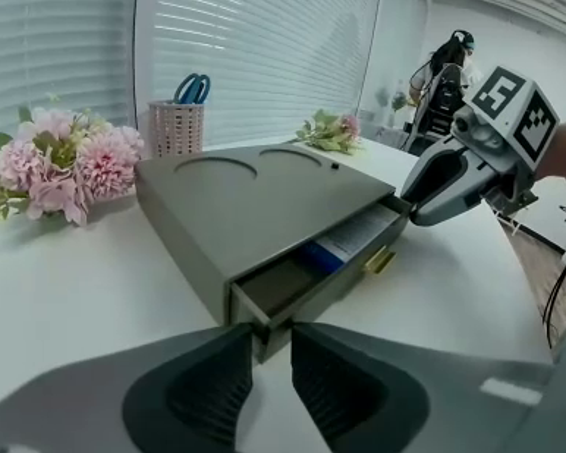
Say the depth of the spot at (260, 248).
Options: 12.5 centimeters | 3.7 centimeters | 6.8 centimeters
12.5 centimeters
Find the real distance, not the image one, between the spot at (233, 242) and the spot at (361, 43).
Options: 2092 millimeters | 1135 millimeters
1135 millimeters
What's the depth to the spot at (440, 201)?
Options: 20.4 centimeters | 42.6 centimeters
20.4 centimeters
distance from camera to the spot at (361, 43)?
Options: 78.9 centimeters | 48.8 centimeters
78.9 centimeters
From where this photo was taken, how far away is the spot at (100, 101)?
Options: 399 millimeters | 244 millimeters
244 millimeters
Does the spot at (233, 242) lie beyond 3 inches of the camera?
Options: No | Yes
Yes
